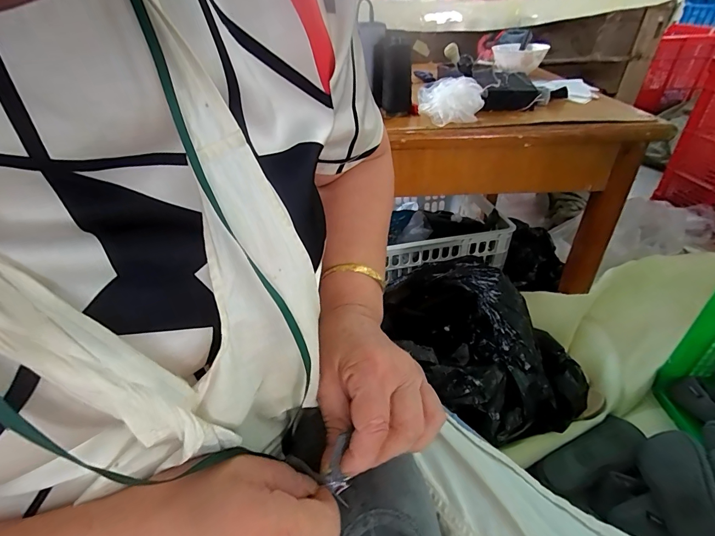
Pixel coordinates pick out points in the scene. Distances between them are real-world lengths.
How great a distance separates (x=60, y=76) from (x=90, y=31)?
19 millimetres

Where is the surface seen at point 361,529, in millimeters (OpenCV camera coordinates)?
(2, 170, 243)

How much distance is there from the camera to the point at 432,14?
3.570 ft

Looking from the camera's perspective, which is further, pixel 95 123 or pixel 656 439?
pixel 656 439

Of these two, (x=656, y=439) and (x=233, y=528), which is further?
(x=656, y=439)

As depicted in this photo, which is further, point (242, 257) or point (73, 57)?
point (242, 257)

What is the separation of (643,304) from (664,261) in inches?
7.58

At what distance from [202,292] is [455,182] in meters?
0.531

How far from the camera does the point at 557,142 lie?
1.876ft

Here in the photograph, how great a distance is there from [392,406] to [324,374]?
0.174ft

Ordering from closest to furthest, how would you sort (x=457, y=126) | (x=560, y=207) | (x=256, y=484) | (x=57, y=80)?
(x=57, y=80)
(x=256, y=484)
(x=457, y=126)
(x=560, y=207)

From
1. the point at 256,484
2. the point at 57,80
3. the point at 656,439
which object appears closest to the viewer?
the point at 57,80

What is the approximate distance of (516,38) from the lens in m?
0.955

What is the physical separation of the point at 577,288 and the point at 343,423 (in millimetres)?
683

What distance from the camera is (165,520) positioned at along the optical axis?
0.185 m

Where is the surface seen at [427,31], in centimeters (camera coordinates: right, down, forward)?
(20.5, -69.2, 109.3)

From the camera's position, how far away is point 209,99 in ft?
0.518

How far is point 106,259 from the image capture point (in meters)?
0.153

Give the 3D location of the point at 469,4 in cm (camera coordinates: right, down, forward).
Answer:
(31.0, -72.9, 103.3)

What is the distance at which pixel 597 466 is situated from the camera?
65.2cm

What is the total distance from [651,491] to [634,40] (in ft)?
4.051

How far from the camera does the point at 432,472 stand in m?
0.290

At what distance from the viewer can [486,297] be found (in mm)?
649
